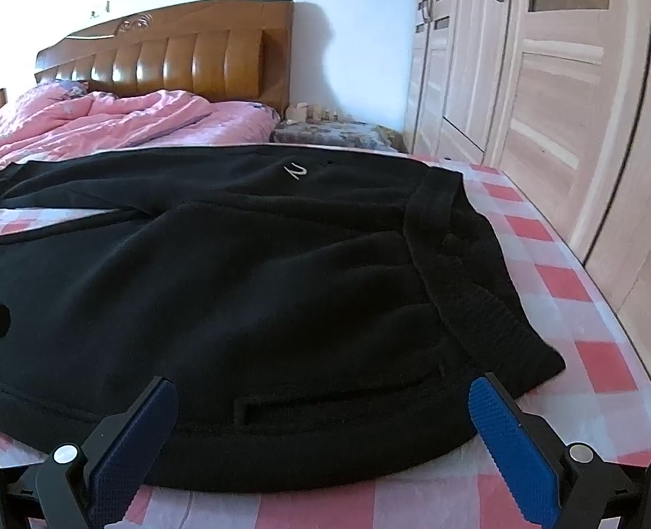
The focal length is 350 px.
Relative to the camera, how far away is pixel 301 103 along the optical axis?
1.744m

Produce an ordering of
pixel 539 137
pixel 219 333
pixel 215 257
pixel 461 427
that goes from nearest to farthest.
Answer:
pixel 461 427
pixel 219 333
pixel 215 257
pixel 539 137

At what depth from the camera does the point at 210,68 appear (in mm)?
1507

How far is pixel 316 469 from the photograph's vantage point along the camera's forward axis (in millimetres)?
152

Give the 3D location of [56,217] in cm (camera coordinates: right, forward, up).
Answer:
(-35.8, 36.7, 6.8)

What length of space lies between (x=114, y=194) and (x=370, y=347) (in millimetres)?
352

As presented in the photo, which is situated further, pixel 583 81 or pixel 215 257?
pixel 583 81

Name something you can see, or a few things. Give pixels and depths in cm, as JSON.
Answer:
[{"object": "pocket slit", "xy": [339, 406], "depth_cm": 18.3}, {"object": "tall wooden wardrobe", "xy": [608, 131], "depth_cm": 28.6}, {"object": "waistband", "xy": [459, 291], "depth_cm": 24.7}, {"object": "small covered bedside stand", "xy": [328, 134], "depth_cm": 150.6}]

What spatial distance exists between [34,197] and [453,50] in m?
1.086

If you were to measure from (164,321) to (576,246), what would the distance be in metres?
0.447

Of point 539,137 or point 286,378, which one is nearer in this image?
point 286,378

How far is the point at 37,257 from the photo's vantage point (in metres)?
0.286

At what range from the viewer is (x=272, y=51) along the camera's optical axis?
1521mm

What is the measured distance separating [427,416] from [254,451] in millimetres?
95

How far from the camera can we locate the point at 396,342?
0.713 feet

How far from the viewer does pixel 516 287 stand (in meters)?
0.297

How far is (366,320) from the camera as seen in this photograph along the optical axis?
0.761 feet

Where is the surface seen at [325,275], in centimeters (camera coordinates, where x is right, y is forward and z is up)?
(0.0, 26.2, -0.8)
